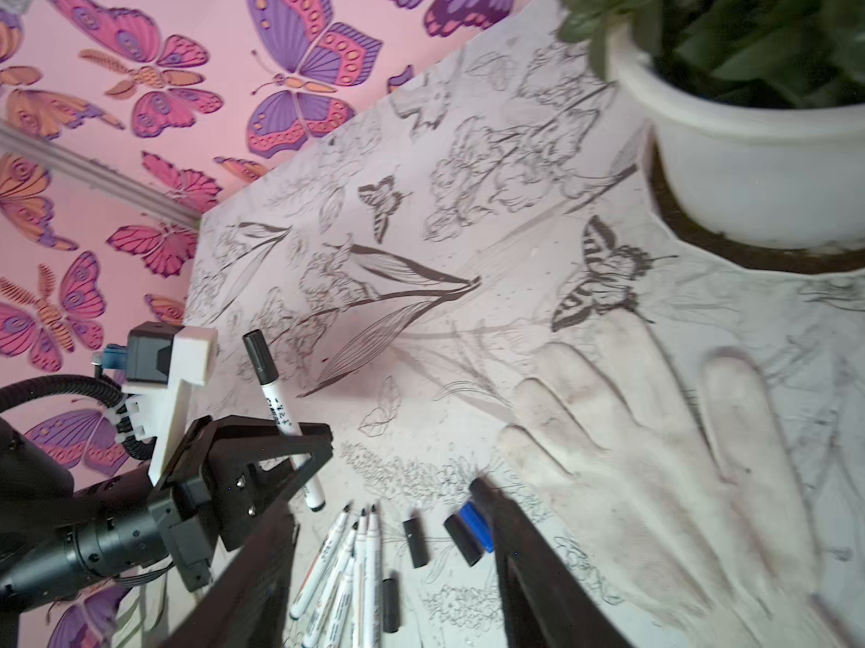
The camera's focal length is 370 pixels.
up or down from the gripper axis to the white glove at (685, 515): down
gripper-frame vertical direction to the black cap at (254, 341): down
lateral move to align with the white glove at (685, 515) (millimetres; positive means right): 171
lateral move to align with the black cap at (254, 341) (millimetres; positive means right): -94
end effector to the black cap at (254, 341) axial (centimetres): 15.0
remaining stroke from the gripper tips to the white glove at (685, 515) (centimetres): 8.2
